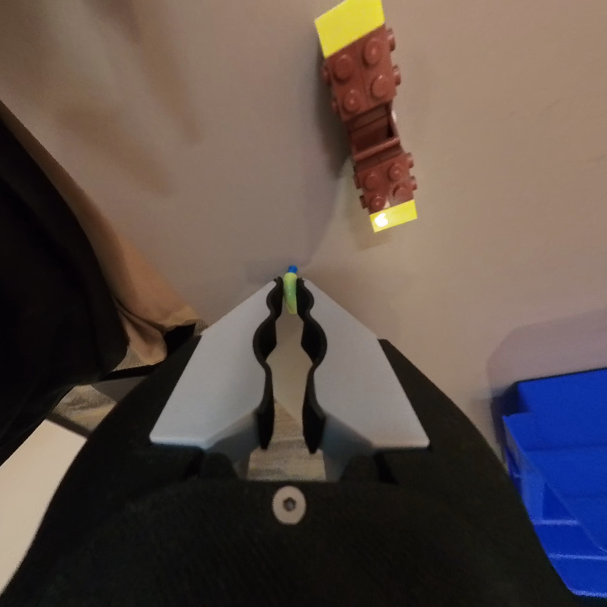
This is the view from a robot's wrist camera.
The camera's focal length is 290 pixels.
The vector from the surface at column 193, row 370 to the surface at column 221, row 395 has a length of 0.013 metres.
When the surface at column 210, row 55 and the surface at column 603, row 394 are compared by distance to the camera, the closer is the surface at column 210, row 55.
The surface at column 344, row 113 lies at roughly 0.087 metres from the camera.
Checking the surface at column 221, row 395 against the surface at column 320, row 287, the one with less depth is the surface at column 221, row 395.
